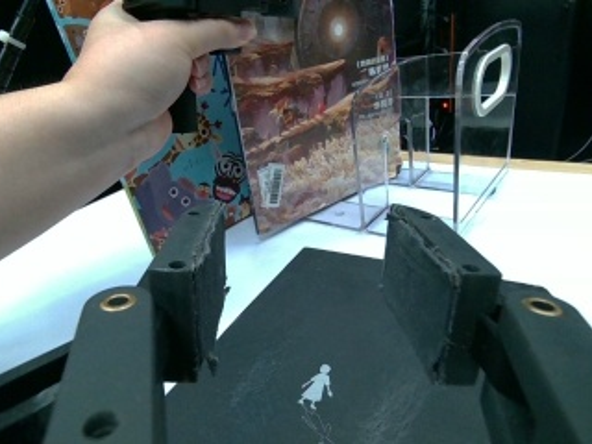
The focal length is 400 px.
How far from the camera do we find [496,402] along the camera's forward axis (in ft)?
0.224

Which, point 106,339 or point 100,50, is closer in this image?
point 106,339

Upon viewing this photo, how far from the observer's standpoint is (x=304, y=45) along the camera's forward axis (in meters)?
0.349

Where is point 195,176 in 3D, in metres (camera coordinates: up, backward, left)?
(0.043, -0.378, 0.096)

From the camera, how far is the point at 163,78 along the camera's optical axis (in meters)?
0.246

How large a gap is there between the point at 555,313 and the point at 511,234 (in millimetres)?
288

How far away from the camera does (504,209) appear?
359mm

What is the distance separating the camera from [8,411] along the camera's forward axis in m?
0.060

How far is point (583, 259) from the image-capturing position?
28.4 centimetres

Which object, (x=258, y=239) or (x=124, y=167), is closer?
(x=124, y=167)

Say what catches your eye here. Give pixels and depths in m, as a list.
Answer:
- oval cut-out [487,71]: 0.310 m

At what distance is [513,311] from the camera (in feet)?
0.220

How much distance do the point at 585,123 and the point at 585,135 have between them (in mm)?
63

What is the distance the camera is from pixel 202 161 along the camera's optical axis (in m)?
0.381

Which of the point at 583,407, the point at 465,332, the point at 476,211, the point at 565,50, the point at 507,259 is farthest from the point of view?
the point at 565,50

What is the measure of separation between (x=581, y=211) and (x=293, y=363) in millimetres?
283

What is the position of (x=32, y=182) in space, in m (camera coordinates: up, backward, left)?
(0.023, -0.219, 0.150)

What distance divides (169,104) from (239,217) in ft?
0.580
